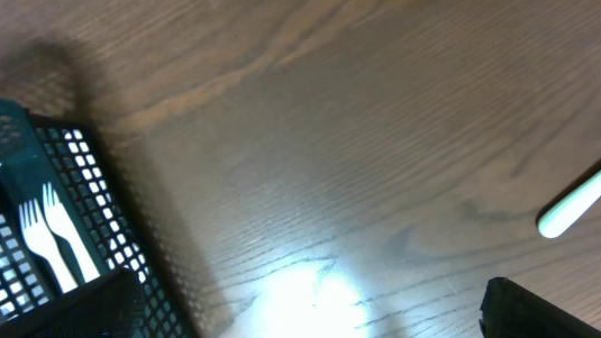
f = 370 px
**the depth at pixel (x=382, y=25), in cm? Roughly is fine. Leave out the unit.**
31

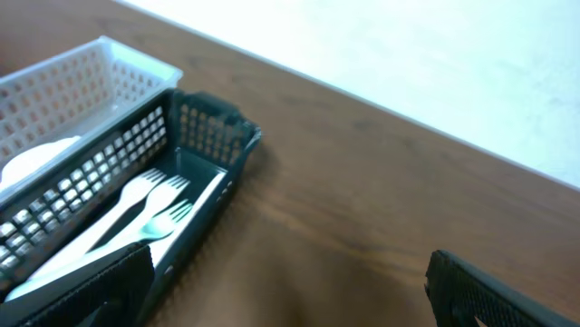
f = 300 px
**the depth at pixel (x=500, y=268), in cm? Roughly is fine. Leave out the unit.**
39

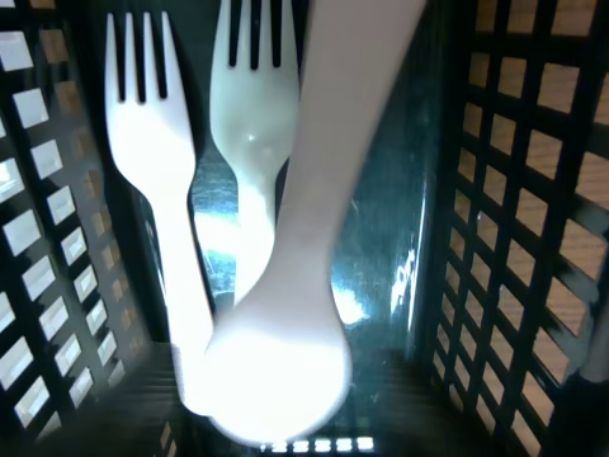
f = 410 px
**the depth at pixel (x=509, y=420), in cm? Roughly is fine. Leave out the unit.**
10

